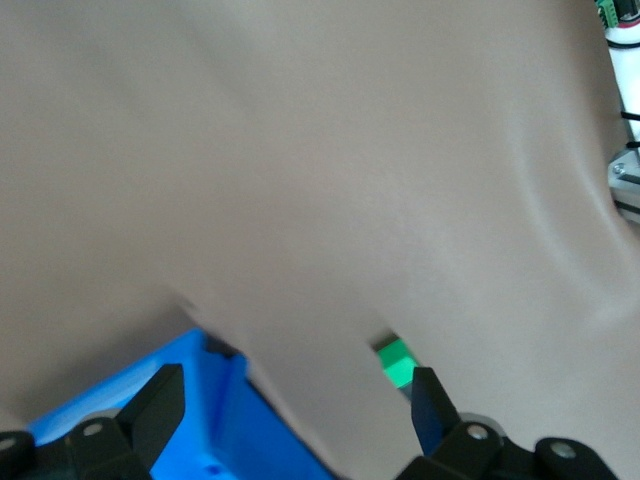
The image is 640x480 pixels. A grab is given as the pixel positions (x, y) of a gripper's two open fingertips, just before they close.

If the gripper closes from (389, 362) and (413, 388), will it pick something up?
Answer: No

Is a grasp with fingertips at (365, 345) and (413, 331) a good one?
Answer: No

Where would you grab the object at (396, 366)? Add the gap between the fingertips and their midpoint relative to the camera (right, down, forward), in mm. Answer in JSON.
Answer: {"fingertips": [[373, 366], [419, 353]], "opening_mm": 57, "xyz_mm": [88, 138, 463]}

